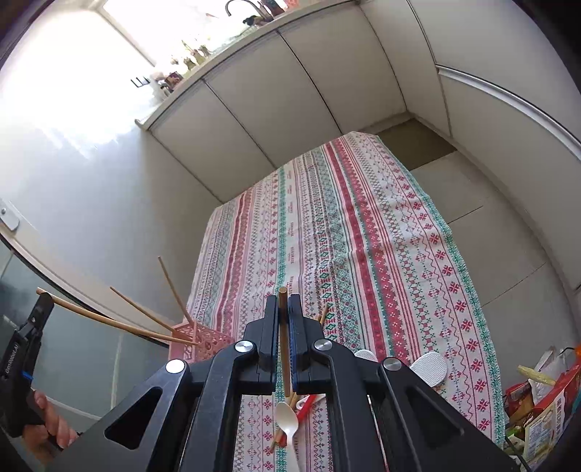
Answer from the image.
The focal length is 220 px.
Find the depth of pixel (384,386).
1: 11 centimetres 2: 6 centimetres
2
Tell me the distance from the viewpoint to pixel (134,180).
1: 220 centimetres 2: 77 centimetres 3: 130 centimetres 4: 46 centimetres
2
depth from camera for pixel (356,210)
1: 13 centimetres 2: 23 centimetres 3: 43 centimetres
3
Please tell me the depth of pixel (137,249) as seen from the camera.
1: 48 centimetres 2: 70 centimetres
2
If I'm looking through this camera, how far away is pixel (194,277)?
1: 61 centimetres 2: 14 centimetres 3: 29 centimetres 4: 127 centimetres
1
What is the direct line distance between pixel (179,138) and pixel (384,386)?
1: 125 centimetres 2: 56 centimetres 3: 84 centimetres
1
